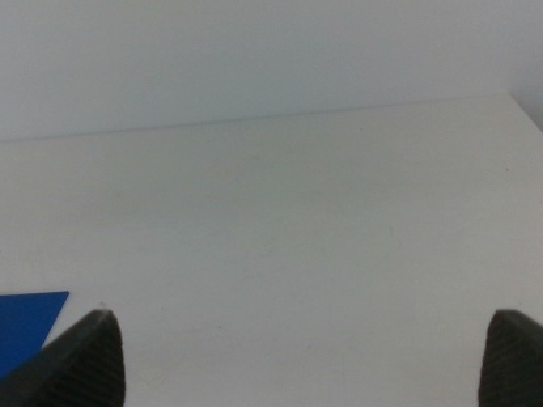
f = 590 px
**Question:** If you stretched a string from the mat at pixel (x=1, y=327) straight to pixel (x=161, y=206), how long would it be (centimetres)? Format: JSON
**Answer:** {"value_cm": 16}

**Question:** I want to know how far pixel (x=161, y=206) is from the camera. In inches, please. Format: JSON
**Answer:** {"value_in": 20}

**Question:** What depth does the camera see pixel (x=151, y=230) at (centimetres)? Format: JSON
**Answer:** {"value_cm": 47}

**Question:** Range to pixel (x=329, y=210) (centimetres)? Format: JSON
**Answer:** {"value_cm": 47}

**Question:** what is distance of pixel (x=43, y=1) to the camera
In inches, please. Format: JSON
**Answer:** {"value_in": 23}

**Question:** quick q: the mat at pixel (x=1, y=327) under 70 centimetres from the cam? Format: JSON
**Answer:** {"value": true}

